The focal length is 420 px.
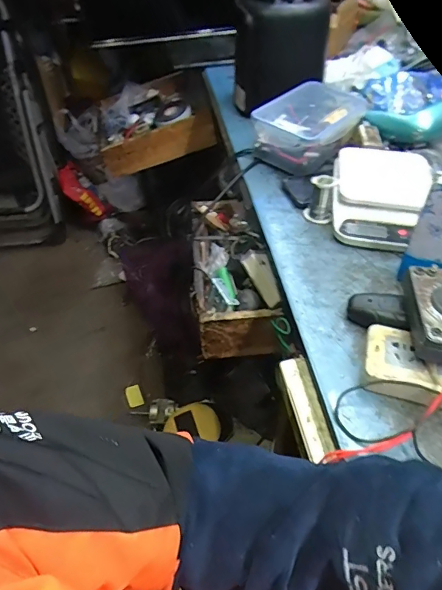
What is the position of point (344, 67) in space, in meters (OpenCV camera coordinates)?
(0.303, -0.557, 1.038)

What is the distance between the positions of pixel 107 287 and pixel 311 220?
1234 mm

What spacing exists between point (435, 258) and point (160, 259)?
105.2cm

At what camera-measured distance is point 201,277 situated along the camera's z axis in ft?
2.253

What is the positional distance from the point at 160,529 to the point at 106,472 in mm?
46

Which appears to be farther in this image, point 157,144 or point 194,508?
point 157,144

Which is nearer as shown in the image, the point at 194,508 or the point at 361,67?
the point at 194,508

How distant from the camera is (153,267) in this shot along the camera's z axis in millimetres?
1473

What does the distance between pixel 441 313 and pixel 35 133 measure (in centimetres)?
167.0

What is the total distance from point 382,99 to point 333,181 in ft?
1.056

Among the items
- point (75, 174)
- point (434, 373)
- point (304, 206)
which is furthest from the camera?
point (75, 174)

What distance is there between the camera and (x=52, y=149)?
1715mm

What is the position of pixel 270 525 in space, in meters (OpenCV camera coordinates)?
(0.031, 0.145, 0.267)

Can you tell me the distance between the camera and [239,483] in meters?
0.293

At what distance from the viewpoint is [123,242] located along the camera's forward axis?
5.526 feet

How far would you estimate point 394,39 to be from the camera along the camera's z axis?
1005 mm

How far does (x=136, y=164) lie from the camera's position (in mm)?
1226

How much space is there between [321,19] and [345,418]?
736 mm

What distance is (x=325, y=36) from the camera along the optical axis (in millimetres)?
818

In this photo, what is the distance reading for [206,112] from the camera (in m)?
1.179

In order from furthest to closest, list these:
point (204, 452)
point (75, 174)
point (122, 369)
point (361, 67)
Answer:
point (75, 174) > point (122, 369) > point (361, 67) > point (204, 452)

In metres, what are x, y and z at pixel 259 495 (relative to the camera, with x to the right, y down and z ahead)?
(0.026, 0.133, 0.281)

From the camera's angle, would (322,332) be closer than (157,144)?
Yes
